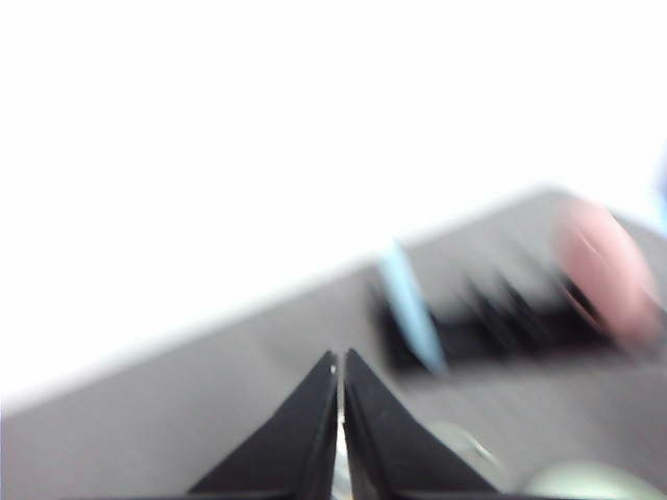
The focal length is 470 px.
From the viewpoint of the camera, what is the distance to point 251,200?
76.6cm

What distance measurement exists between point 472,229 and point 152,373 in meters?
0.715

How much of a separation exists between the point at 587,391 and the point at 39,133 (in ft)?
2.652

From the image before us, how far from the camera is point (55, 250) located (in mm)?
639

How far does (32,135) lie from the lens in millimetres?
566

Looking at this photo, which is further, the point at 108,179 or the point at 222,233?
the point at 222,233

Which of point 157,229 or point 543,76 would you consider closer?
point 157,229

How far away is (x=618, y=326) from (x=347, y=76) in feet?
1.831

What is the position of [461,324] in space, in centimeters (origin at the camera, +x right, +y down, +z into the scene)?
(19.3, 12.7, 80.0)

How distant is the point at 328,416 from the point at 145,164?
2.101ft

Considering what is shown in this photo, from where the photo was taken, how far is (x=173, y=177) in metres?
0.681

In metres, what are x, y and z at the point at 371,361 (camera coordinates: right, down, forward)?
(0.040, 0.182, 0.762)

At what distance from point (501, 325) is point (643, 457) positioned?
25.6cm

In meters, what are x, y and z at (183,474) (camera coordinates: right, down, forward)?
(-0.213, 0.295, 0.622)

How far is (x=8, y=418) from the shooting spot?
0.702 metres

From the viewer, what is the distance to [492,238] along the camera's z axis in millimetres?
1044

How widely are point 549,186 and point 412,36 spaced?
2.035 feet

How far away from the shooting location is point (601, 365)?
728mm

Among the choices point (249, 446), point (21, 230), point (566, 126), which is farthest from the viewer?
point (566, 126)

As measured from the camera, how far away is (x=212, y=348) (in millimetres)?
809

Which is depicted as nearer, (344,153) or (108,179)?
(108,179)

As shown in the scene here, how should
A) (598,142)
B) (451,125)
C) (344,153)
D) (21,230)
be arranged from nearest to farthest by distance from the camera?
(21,230)
(344,153)
(451,125)
(598,142)

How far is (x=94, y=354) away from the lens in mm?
730
